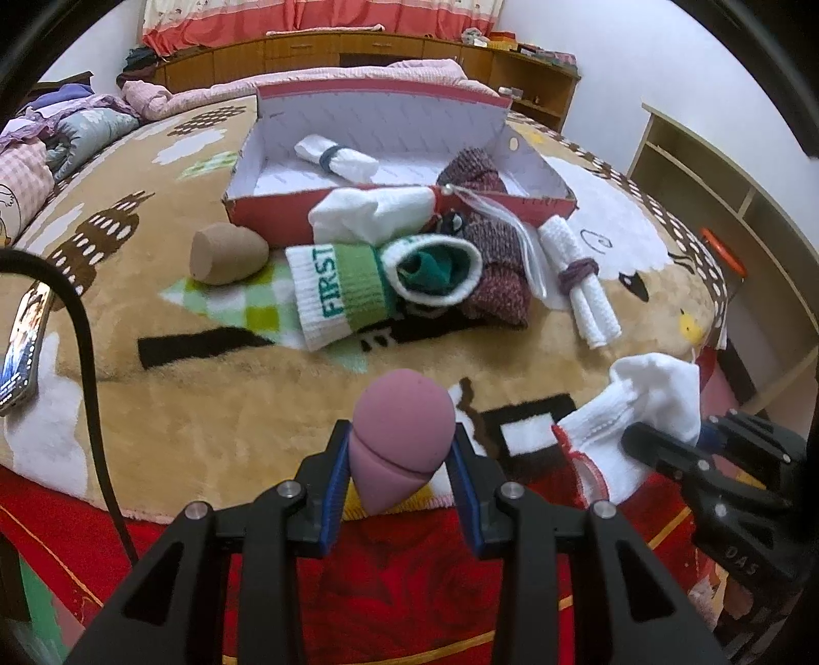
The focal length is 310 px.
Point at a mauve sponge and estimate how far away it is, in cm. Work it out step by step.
Position in the image: (405, 435)
Edges: (348, 442), (451, 442)
Span in the image = 451 - 348 = 103 px
True span ≈ 3.5 cm
Distance = focal length × true span / span in the image = 310 × 3.5 / 103 = 10.5 cm
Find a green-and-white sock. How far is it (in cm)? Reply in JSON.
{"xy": [338, 292], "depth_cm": 15.9}
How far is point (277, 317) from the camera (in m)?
0.177
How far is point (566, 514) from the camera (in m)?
0.069
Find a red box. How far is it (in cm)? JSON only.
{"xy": [546, 207], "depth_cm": 21.4}
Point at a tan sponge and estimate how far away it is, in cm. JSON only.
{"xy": [228, 253], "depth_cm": 16.5}
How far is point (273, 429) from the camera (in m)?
0.153
